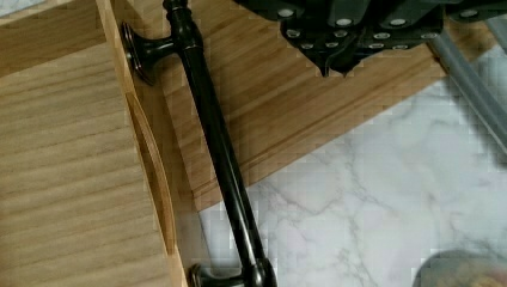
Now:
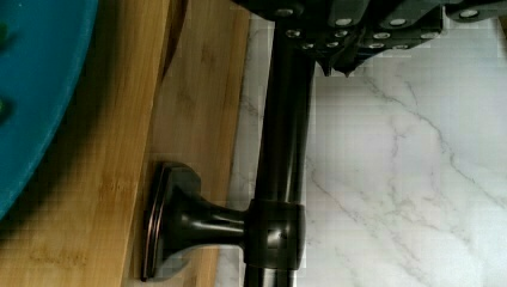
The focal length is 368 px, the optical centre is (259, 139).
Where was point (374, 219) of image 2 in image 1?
out of view
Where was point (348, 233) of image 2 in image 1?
out of view
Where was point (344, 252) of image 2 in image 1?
out of view
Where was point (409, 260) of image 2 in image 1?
out of view
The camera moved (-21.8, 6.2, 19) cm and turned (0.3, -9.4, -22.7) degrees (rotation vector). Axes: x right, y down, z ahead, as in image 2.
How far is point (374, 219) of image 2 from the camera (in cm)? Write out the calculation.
Match in image 1: out of view, so can't triangulate
Depth ≈ 22.3 cm
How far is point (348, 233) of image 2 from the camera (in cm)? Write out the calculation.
Match in image 1: out of view, so can't triangulate
Depth ≈ 22.5 cm
